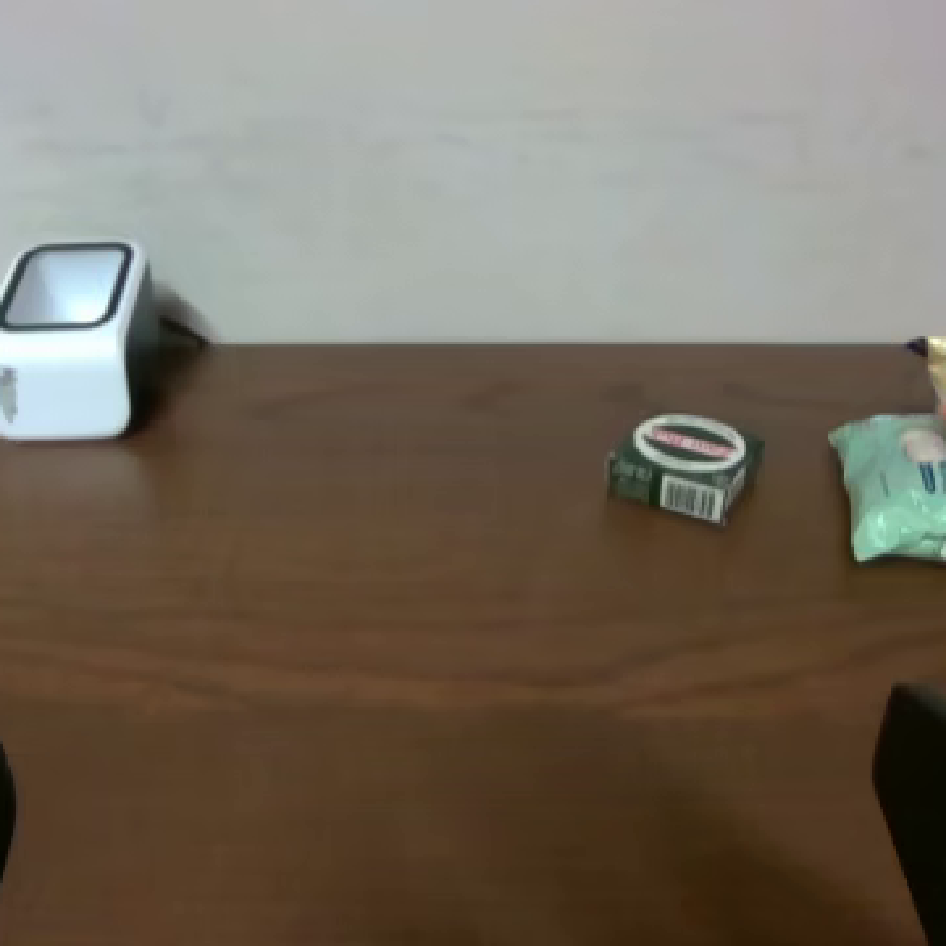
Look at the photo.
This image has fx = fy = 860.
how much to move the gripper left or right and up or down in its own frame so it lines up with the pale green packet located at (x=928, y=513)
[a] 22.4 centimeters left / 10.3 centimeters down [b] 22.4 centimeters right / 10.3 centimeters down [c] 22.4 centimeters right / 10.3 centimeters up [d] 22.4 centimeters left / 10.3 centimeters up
b
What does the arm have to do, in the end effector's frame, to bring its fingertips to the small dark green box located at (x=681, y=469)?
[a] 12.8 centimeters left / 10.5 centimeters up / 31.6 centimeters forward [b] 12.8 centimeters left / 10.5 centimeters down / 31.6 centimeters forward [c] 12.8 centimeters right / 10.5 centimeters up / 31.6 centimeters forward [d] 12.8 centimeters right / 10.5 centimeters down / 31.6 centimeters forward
d
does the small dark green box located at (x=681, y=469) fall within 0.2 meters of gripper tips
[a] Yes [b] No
b
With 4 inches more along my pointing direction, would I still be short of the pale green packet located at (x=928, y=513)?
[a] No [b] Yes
b
